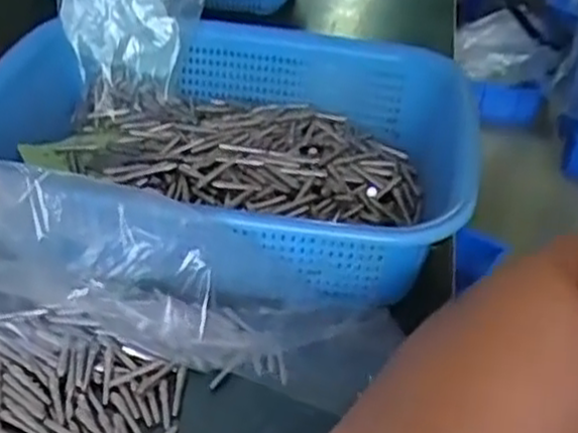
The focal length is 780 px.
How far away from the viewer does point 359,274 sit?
39.8 cm

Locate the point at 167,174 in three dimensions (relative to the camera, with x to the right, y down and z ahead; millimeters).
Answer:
(-77, -27, 491)

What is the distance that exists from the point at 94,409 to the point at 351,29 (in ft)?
1.80

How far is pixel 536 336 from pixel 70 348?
8.55 inches

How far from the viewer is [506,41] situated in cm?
250.0

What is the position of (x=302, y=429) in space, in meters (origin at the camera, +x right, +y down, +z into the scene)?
(0.006, 0.097, 0.350)

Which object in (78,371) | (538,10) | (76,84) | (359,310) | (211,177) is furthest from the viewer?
(538,10)

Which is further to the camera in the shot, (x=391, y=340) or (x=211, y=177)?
(x=211, y=177)

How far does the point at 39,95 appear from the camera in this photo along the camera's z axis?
1.715 ft

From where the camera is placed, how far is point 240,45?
55.2cm

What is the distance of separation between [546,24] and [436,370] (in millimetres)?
2316

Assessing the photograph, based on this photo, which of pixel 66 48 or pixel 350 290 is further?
pixel 66 48

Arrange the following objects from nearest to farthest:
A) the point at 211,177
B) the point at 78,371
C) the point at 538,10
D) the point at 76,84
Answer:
the point at 78,371, the point at 211,177, the point at 76,84, the point at 538,10

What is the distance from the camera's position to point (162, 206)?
36.5 cm

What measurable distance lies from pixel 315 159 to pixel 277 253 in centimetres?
11.9

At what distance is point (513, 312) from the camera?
0.35 metres

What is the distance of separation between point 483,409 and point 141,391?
0.516 ft

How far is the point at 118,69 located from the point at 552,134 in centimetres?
177.0

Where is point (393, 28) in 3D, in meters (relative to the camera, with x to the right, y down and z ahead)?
(0.115, -0.207, 0.883)

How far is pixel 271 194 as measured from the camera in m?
0.47

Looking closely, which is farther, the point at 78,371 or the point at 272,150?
the point at 272,150

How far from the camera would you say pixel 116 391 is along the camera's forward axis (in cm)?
36.8

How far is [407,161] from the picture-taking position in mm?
539
